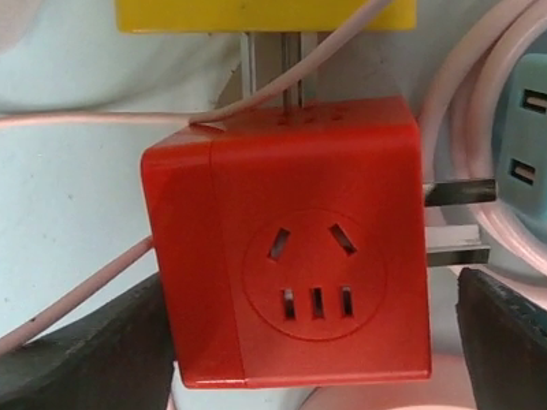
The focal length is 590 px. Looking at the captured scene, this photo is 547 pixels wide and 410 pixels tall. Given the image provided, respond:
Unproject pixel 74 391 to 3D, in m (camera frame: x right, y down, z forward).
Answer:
(-0.029, 0.027, 0.088)

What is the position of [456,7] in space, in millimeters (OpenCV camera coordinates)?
(51, -55, 161)

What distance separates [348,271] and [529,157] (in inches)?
2.24

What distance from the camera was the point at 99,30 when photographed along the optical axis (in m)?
0.178

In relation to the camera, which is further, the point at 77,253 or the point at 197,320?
the point at 77,253

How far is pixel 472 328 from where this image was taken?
0.132m

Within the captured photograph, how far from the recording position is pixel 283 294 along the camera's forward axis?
0.128 meters

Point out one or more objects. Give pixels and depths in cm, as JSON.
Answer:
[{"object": "red socket cube", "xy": [297, 241], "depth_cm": 12.4}]

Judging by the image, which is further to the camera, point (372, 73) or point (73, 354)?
point (372, 73)

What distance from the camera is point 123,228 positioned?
195mm

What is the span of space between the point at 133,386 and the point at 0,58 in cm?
12.0

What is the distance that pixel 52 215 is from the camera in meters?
0.198

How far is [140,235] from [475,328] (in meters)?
0.112

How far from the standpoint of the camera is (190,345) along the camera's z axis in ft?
0.440

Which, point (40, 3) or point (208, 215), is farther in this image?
point (40, 3)

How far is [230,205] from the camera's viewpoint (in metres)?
0.124

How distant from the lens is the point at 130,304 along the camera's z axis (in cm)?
11.9

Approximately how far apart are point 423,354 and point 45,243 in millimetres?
133
